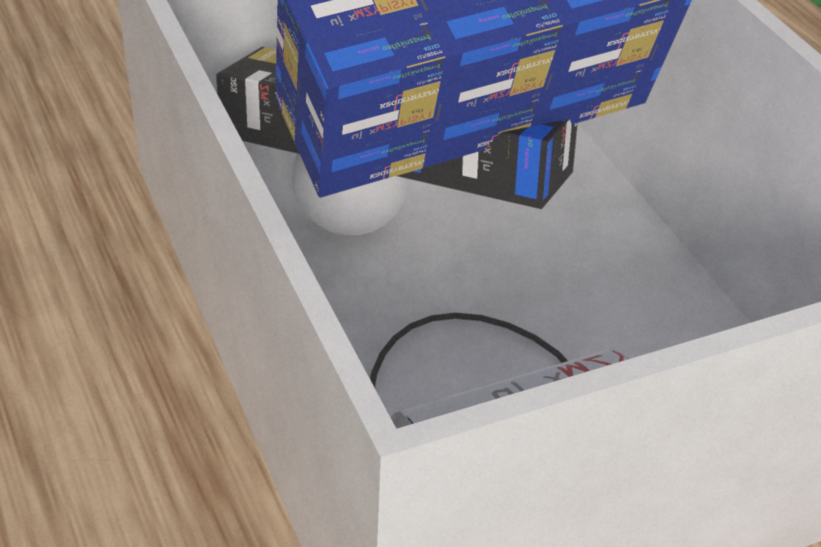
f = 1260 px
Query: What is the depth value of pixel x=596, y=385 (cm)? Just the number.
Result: 45.5
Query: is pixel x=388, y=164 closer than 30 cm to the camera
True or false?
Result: false
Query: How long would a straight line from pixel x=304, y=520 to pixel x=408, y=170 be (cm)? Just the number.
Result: 18.0
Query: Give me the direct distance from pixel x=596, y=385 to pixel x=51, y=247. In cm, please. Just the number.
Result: 41.2
